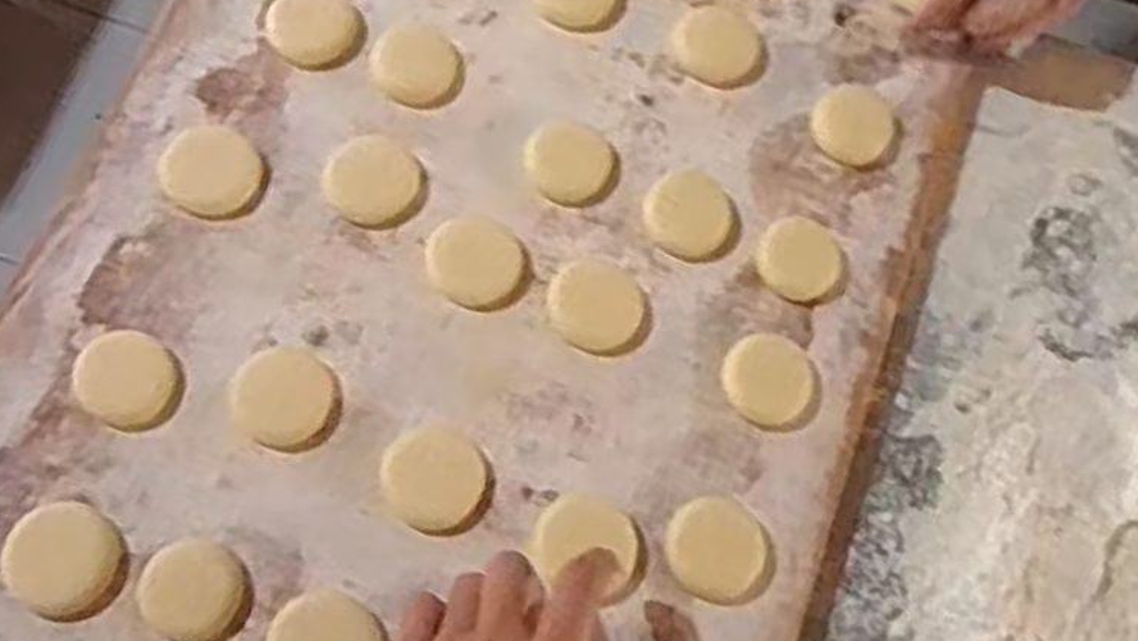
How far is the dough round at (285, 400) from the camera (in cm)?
55.2
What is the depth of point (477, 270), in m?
0.577
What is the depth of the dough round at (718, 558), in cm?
54.5
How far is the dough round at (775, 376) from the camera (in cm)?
57.4
